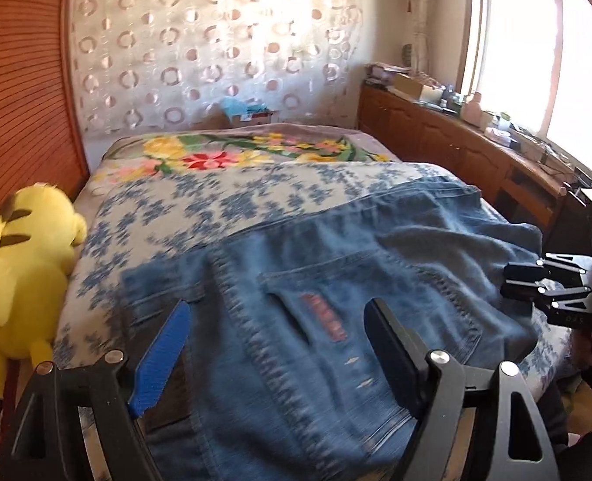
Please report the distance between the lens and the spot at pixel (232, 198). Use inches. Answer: Around 14.0 inches
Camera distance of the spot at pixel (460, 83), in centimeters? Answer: Around 153.5 centimeters
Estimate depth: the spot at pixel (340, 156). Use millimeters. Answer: Around 1229 millimeters
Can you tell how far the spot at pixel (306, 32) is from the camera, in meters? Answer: Around 1.629 meters
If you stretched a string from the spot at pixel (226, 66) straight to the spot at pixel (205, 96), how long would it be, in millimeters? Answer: Around 284 millimeters
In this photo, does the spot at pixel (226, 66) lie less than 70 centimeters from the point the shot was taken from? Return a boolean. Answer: False
